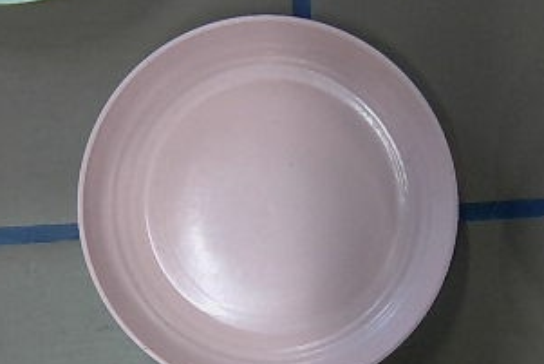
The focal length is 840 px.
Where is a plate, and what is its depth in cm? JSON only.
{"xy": [268, 205], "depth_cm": 46.7}
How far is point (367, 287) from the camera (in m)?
0.47
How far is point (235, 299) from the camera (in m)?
0.47
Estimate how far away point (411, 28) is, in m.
0.46
